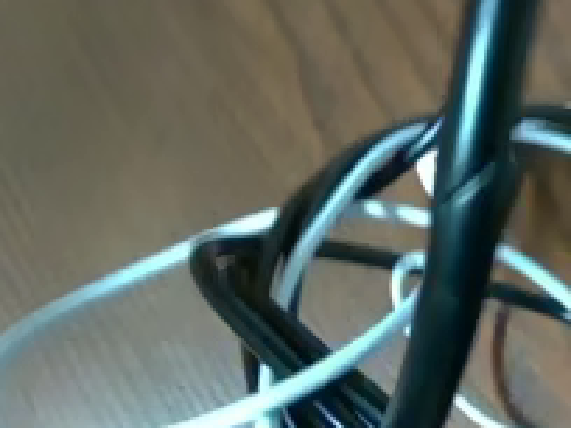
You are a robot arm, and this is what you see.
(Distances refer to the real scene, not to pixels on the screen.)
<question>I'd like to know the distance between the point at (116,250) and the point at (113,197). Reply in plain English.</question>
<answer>The distance is about 17 mm.</answer>
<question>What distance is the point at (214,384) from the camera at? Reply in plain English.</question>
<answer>The depth is 256 mm.</answer>
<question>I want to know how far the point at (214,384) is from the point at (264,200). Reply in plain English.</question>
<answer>roughly 55 mm</answer>
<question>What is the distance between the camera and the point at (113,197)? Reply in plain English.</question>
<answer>Somewhere near 284 mm.</answer>
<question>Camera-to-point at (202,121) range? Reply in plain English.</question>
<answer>About 281 mm.</answer>
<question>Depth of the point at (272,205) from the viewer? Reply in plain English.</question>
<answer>The depth is 266 mm.</answer>
